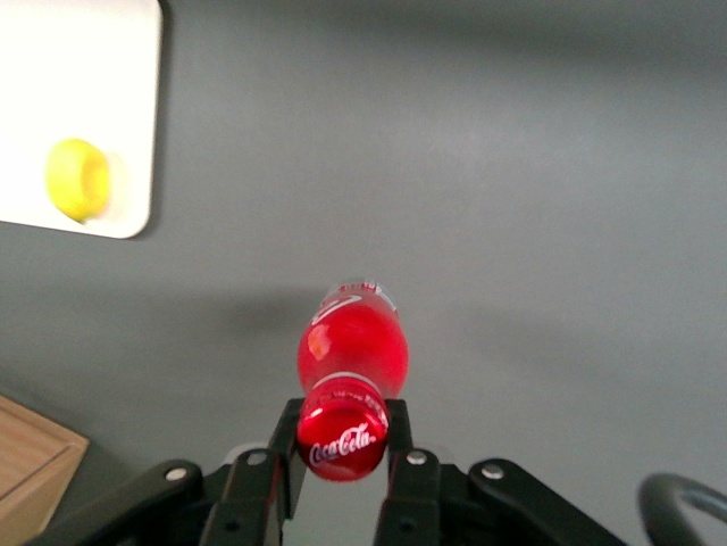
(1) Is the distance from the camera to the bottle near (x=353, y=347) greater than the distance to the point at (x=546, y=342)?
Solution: No.
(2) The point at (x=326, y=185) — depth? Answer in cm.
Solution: 47.0 cm.
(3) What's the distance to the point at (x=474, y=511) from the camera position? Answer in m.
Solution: 0.097 m.
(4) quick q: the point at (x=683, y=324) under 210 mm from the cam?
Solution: No.
